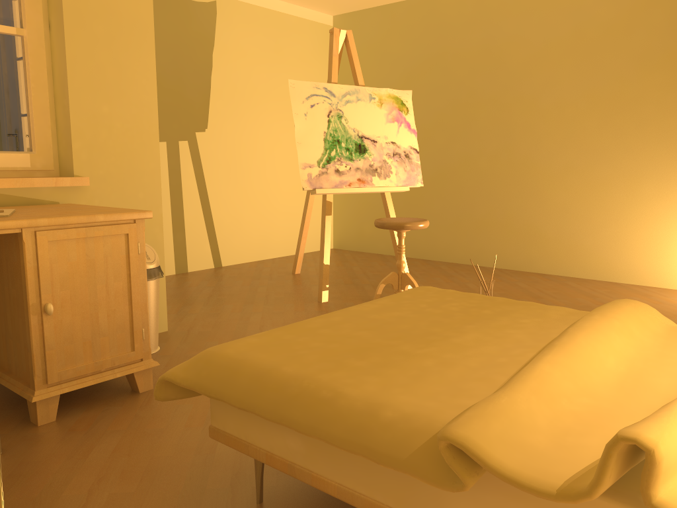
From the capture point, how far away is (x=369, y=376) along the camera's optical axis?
1316 mm

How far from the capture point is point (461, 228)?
5.32 meters

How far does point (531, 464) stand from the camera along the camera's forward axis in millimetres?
939

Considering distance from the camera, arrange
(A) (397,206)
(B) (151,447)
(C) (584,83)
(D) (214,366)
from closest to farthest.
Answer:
(D) (214,366), (B) (151,447), (C) (584,83), (A) (397,206)

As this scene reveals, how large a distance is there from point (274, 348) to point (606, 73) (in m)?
3.94

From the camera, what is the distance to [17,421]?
2.07 metres

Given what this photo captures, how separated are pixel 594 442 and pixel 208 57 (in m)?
4.61

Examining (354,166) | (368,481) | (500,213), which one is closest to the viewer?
(368,481)

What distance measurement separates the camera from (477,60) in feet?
16.5

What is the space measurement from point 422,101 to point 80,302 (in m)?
4.06

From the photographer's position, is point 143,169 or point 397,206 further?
point 397,206

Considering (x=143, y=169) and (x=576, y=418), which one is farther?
(x=143, y=169)

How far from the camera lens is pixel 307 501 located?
1579 millimetres

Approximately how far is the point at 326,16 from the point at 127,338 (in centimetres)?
462

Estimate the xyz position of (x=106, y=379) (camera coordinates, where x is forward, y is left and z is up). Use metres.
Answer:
(2.19, 0.86, -0.47)

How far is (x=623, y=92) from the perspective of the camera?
433 cm

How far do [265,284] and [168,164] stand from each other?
1.27 m

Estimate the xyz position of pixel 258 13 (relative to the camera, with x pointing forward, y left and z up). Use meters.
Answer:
(5.25, 0.71, 2.15)

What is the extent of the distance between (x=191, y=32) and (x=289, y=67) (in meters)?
1.13

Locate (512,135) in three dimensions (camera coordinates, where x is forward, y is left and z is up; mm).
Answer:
(4916, -1455, 995)

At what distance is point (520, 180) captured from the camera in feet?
16.1

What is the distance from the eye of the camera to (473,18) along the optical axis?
16.5 ft

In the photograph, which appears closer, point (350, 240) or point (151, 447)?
point (151, 447)
